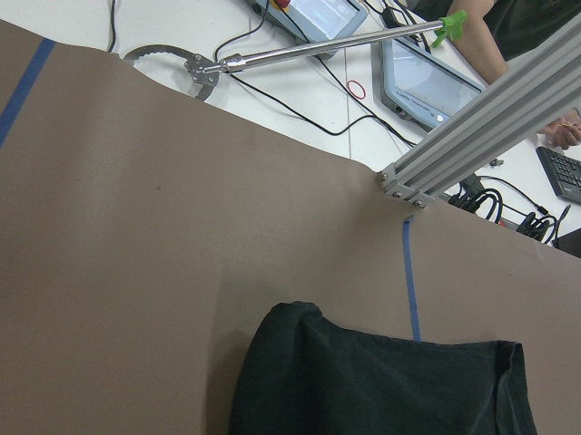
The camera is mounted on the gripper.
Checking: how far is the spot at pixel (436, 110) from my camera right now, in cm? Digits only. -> 83.3
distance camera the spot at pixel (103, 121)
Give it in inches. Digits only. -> 14.1
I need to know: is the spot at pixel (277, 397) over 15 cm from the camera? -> yes
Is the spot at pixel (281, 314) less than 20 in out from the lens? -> yes
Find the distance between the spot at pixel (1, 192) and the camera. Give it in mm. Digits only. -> 293
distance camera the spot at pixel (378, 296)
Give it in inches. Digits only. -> 16.7
